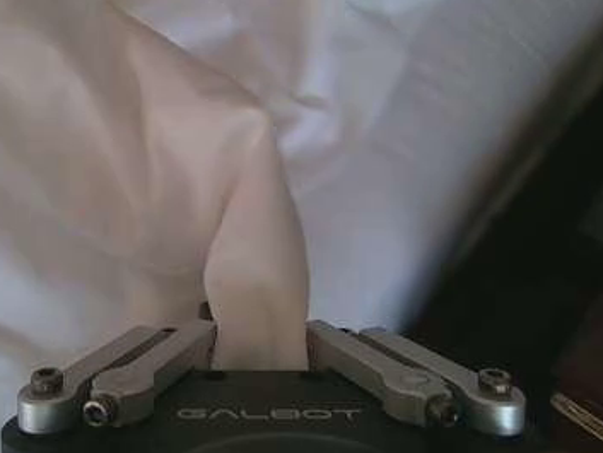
Which one is farther, camera-wise: the point at (4, 371) or the point at (310, 11)?
=> point at (310, 11)
How far away does the point at (311, 77) sit from the point where this was shot? (Unit: cm) Number only.
=> 38.7
Distance of the point at (193, 38) from camera < 19 cm? Return a boolean.
=> false
How far from the camera would you say the point at (62, 293) is? (Unit: cm) Number only.
=> 33.6
